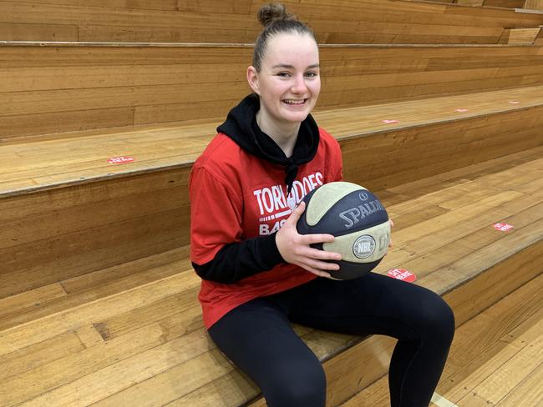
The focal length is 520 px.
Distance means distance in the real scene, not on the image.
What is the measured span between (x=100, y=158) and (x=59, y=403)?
0.73m

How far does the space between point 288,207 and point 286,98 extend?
0.21m

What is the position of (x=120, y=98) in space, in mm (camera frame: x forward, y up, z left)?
(1798, 361, 519)

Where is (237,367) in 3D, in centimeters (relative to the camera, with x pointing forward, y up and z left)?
(102, -32, 7)

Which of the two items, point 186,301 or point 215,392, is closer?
point 215,392

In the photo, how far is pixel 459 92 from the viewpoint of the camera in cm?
328

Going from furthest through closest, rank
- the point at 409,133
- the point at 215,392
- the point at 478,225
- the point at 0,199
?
1. the point at 409,133
2. the point at 478,225
3. the point at 0,199
4. the point at 215,392

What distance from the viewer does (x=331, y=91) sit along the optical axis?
250 cm

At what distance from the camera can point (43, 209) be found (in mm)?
1265

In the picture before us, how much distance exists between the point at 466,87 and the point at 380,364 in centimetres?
250

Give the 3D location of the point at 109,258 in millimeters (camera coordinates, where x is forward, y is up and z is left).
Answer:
(1425, -151, 441)

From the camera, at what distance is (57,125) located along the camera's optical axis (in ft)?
5.55

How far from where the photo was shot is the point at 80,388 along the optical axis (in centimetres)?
97

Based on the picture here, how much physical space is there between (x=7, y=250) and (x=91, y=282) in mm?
219

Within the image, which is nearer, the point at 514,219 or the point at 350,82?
the point at 514,219

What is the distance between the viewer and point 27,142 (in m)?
1.60

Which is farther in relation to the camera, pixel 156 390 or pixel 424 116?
pixel 424 116

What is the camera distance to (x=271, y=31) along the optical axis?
0.96 m

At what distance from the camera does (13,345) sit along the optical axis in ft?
3.58

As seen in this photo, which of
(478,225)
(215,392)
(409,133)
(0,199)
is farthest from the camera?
(409,133)

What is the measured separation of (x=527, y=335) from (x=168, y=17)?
166cm

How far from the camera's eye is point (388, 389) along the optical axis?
135cm

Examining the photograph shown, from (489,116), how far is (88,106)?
1968 millimetres
